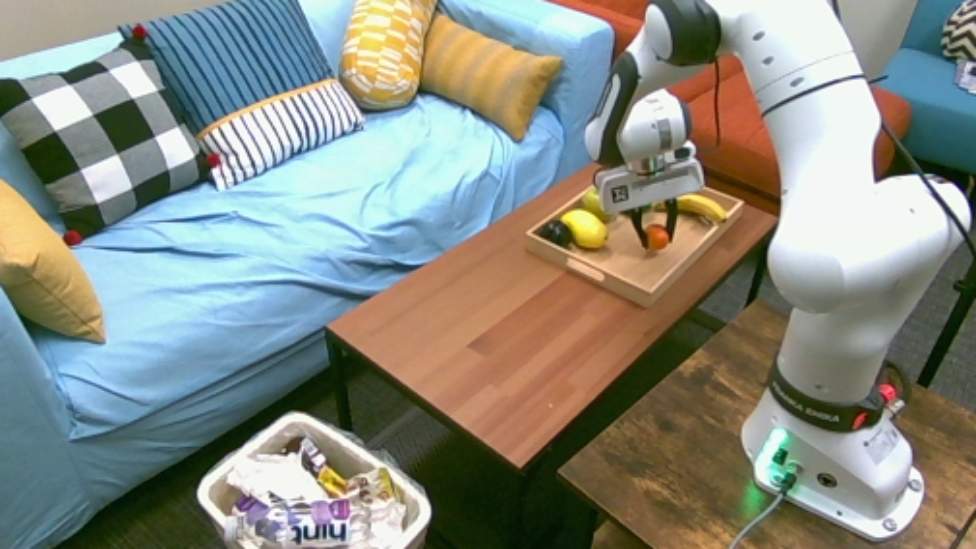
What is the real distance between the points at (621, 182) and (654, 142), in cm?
16.8
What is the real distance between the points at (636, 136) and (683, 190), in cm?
23.5
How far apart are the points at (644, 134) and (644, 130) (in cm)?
0.6
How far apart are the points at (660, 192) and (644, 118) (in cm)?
21.7
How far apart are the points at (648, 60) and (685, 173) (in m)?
0.375
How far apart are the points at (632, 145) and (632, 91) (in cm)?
13.6
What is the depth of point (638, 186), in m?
1.436
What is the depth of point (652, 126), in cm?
126.5
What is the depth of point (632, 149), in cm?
126.6
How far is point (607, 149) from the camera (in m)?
1.262
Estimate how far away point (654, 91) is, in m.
1.142
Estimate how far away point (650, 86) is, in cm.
113.0
